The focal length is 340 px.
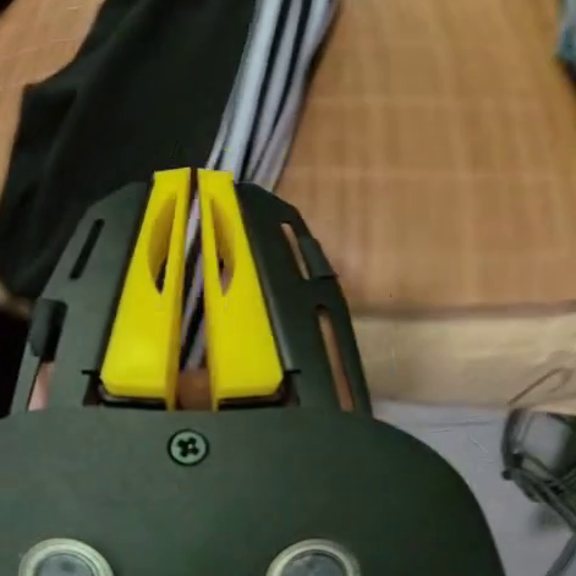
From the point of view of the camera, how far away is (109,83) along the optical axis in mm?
280

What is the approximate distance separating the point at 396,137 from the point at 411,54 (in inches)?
3.84

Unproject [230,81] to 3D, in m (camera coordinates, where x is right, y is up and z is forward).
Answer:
(-0.047, 0.188, 0.270)

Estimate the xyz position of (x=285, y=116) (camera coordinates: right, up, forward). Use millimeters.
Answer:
(3, 145, 270)

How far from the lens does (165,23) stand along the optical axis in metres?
0.266

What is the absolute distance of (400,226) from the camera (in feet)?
0.929

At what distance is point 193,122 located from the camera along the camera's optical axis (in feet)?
0.909

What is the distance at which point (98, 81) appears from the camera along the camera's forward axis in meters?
0.280

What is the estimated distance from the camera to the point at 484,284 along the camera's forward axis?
27.7 centimetres

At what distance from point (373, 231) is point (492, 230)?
108mm

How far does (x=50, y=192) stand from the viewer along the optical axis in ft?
0.970

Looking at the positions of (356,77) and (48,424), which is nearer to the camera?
(48,424)

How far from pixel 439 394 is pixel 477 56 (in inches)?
12.65

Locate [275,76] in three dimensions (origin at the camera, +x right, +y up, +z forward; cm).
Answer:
(-0.3, 18.0, 25.8)

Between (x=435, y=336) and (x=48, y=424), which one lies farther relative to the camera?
(x=435, y=336)

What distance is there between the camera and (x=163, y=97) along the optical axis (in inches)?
10.92

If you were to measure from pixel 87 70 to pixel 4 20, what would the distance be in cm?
37.8

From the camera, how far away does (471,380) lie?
291 mm

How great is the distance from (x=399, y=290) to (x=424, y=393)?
0.096 m

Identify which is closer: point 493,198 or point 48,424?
point 48,424

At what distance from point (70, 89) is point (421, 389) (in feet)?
1.581
